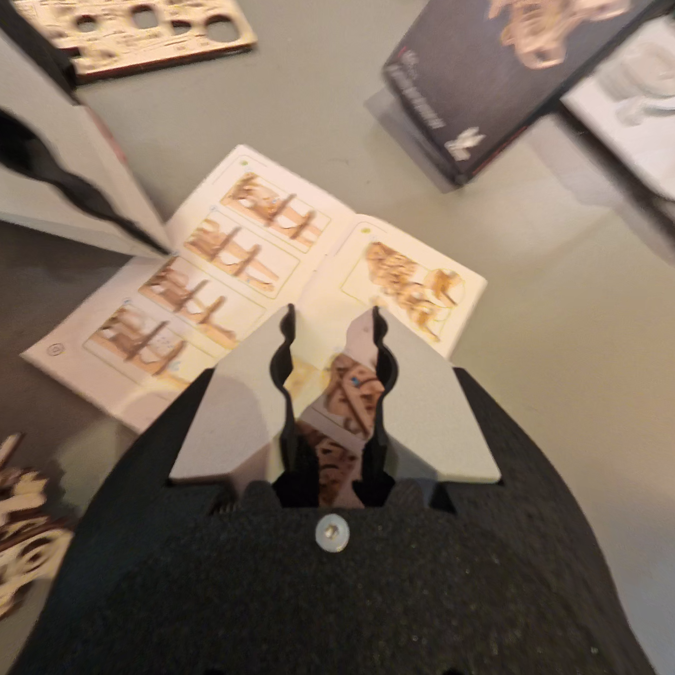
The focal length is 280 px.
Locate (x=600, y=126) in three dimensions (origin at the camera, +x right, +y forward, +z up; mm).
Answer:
(205, 221, 164)

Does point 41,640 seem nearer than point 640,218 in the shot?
Yes

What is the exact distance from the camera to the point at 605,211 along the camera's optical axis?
20.1 centimetres

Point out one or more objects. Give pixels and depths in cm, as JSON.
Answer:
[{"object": "booklet", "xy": [237, 277], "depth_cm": 16.1}]

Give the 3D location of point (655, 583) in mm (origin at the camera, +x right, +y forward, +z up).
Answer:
(150, 134, -117)

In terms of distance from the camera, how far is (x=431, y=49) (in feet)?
0.559

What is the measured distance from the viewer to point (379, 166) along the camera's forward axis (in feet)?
0.638

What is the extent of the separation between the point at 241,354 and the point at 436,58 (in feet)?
0.685

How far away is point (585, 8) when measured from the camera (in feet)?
0.440

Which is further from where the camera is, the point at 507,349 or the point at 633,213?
the point at 633,213

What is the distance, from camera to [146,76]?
0.199m

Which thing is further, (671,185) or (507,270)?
(671,185)

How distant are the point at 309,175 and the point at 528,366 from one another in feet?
0.588

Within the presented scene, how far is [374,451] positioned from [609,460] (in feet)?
0.415

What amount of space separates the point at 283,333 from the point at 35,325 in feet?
0.440

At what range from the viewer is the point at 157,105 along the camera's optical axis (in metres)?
0.192

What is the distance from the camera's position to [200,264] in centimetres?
16.1

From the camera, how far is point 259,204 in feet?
0.580
